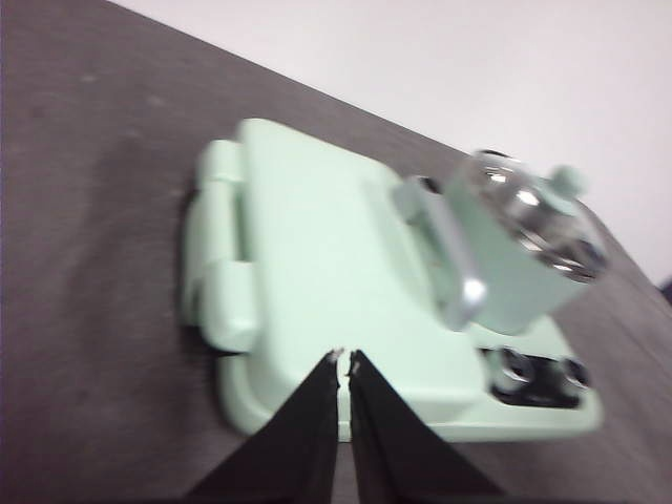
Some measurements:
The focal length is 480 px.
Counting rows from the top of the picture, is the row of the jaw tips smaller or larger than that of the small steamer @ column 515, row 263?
larger
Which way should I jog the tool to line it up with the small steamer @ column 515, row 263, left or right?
right
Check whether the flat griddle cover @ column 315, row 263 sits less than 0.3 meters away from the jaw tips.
yes
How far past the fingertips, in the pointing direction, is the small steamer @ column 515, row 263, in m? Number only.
0.250
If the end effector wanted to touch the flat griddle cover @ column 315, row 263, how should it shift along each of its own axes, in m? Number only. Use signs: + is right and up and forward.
[-0.019, -0.043, 0.180]
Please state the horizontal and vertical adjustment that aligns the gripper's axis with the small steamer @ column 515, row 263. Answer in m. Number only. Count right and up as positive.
[0.136, -0.071]
